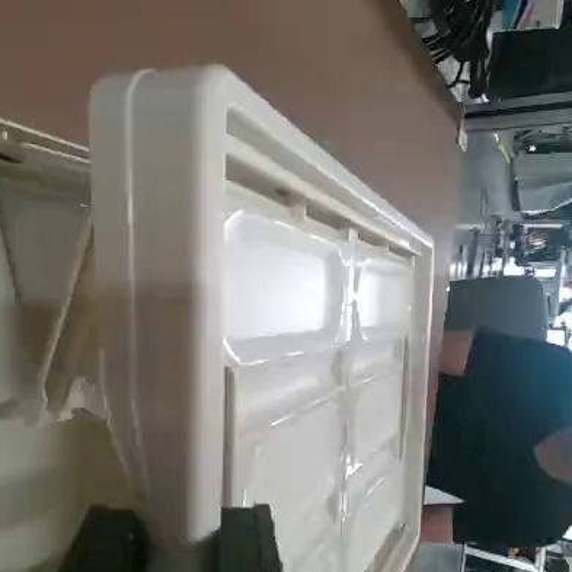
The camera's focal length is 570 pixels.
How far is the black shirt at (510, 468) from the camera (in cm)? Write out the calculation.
Actual span ≈ 45.6 cm
Endpoints: (501, 543), (528, 340)
Span in the image = √((528 − 501)² + (543 − 340)²) = 205 px
Depth = focal length × actual span ÷ span in the image = 570 × 45.6 ÷ 205 = 126.8 cm
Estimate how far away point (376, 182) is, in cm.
59.1
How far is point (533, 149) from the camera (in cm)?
554.3
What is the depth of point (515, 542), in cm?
123.4
